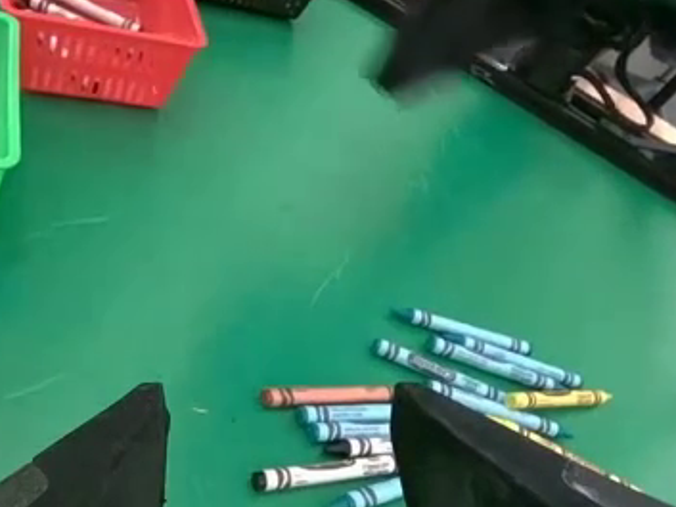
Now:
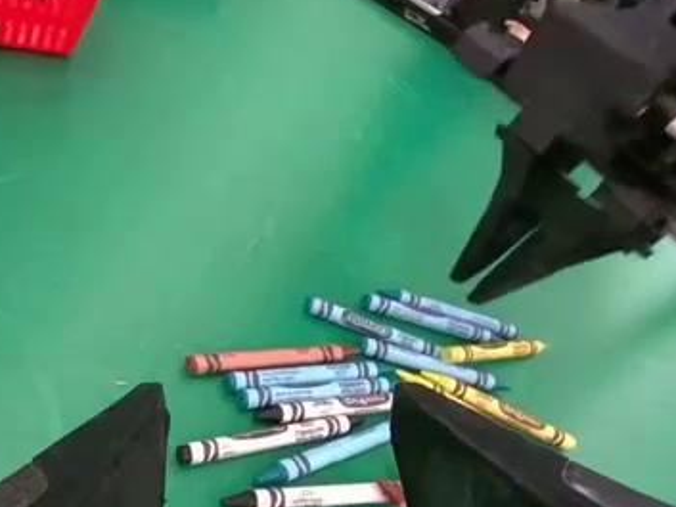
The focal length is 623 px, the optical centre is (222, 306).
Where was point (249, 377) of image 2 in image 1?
[320, 412]
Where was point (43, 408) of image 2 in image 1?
hidden
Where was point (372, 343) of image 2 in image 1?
[436, 385]
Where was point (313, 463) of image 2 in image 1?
[379, 497]
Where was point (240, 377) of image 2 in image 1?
[311, 411]
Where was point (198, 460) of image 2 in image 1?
[271, 486]
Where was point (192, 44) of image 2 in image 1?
[268, 98]
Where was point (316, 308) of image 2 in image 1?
[384, 350]
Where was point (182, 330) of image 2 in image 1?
[257, 363]
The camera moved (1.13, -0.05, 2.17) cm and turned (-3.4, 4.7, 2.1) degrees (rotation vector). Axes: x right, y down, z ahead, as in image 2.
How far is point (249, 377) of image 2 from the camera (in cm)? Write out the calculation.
Same point in image 1: (320, 412)
Lens distortion: small
With the camera's turn undone = (320, 412) rotated by (3.4, -4.7, -2.1) degrees = (271, 371)
Parallax in x = 271 - 249 = 22 px
Pixels from centre = 271 - 222 = 49 px
Depth = (focal length * move right - pixels from centre * move ahead) / parallax = (623 * 1.13 - 49 * 2.17) / 22 = (703.99 - 106.33) / 22 = 597.66 / 22 = 27.2 cm
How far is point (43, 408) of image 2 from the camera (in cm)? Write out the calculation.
Same point in image 1: hidden, so can't triangulate
Estimated depth: about 23.8 cm
